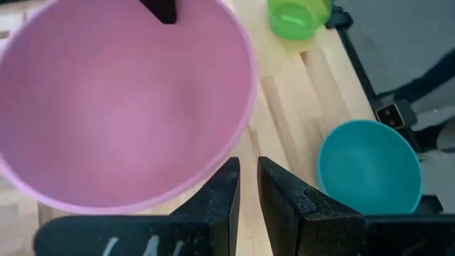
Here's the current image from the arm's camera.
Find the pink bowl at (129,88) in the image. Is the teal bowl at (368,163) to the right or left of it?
right

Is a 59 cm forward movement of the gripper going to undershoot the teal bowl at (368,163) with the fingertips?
No

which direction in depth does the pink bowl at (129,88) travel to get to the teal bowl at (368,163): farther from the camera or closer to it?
farther

